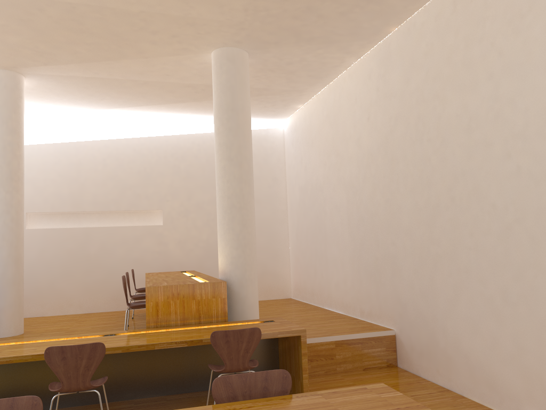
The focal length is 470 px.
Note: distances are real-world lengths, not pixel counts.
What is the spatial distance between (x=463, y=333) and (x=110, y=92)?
5526 mm

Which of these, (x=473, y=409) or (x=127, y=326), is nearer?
(x=473, y=409)

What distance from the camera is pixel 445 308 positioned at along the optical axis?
4.14 meters

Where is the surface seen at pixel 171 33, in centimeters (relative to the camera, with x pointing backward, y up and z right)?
(-497, 180, -106)

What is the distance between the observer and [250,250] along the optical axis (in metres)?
5.13

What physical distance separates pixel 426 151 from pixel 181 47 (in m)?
2.90

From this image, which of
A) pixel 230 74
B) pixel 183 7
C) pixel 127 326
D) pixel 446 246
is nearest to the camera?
pixel 446 246

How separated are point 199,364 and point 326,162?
11.4 feet

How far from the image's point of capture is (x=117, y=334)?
4.13 m

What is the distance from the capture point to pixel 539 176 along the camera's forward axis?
3.13m

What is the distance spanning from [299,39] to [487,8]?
6.74 feet

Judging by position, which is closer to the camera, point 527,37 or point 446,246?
point 527,37

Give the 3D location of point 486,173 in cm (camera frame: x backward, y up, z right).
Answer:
(-362, 24, 163)

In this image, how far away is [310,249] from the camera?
7.51 metres

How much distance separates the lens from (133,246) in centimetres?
788

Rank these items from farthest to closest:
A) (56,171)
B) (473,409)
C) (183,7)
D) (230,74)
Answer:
1. (56,171)
2. (230,74)
3. (183,7)
4. (473,409)

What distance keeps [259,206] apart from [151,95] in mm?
2752

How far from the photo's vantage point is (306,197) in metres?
7.62

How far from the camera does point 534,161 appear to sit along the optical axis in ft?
10.4

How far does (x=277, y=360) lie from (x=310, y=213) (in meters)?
3.26

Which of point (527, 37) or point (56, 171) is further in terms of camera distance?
point (56, 171)

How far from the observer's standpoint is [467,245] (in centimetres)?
384

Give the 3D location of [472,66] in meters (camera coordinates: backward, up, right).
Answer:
(-3.75, 1.10, 1.58)
